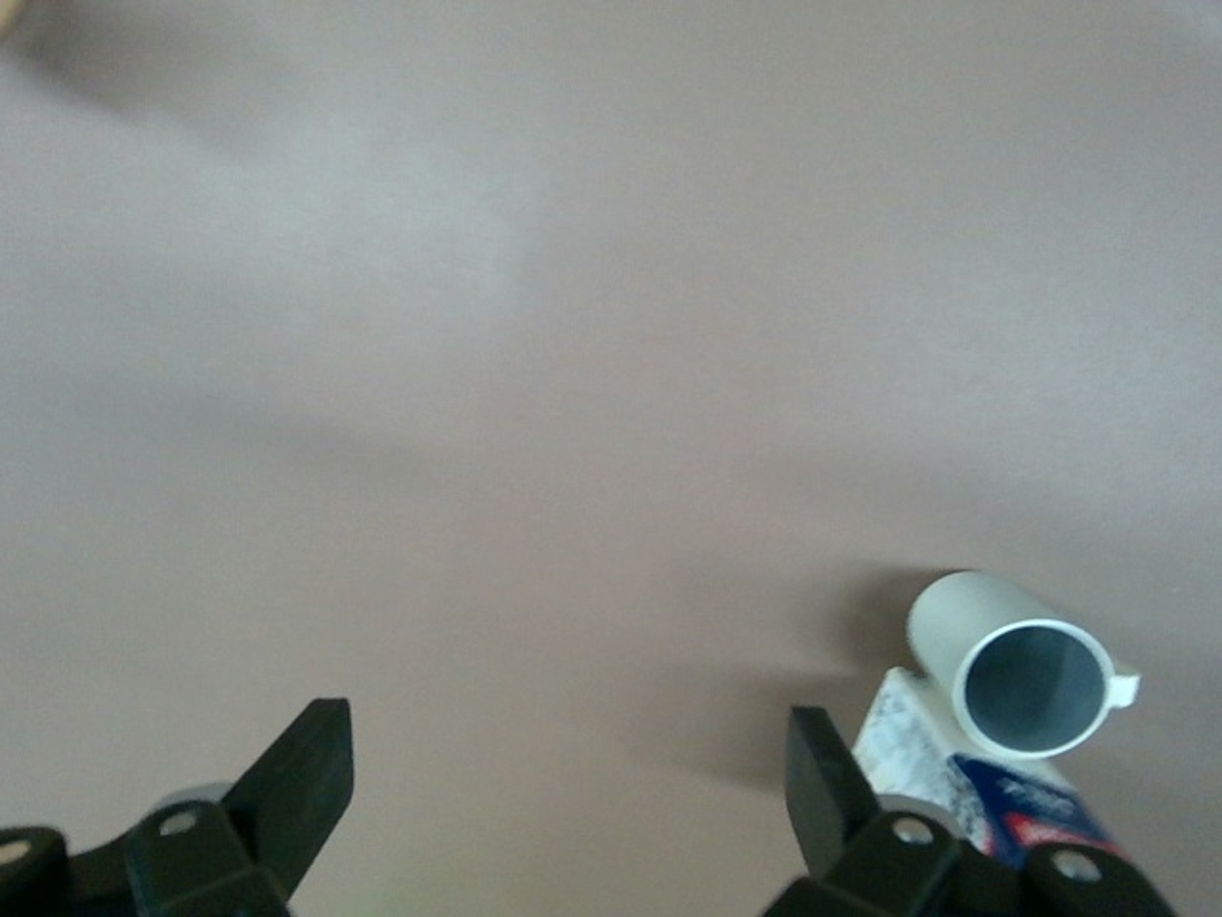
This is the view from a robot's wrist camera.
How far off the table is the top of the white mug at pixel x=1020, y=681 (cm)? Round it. 9
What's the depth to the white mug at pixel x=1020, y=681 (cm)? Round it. 46
